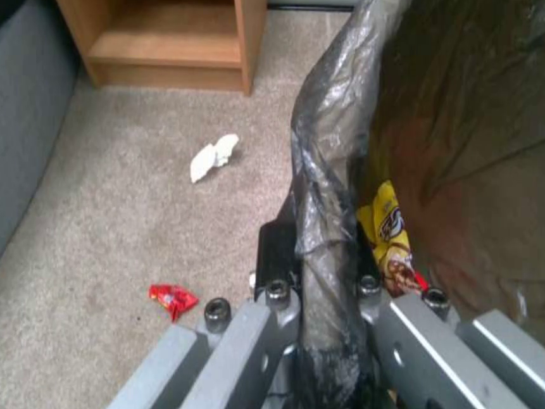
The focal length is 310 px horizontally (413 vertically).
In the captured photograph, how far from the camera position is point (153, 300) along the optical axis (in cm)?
52.7

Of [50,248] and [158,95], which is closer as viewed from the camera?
[50,248]

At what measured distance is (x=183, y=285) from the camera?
1.773 feet

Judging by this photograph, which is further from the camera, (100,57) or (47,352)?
(100,57)

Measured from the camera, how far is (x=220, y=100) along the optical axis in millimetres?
772

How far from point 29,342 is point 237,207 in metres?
0.38

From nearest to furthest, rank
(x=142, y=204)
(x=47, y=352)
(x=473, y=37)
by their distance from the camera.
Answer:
(x=473, y=37), (x=47, y=352), (x=142, y=204)

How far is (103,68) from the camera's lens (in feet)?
2.58

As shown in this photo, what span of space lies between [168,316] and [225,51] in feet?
1.59

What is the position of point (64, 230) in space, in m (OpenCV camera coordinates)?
(-0.404, 0.037, 0.603)

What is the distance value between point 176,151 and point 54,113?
0.934ft

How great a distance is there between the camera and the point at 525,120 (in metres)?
0.19

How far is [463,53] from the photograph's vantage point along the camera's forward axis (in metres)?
0.18

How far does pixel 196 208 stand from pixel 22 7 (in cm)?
43.5

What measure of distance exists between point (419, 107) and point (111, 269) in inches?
21.36

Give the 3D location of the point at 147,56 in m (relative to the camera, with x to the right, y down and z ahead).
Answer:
(-0.304, -0.269, 0.751)

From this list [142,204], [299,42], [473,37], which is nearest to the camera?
[473,37]

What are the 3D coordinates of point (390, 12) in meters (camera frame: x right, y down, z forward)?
(0.043, -0.052, 0.111)

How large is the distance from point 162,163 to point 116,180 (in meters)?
0.10

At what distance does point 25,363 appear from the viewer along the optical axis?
47.5 centimetres

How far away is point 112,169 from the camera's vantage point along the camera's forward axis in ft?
2.22

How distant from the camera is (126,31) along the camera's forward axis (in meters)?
0.81

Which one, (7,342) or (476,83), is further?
(7,342)
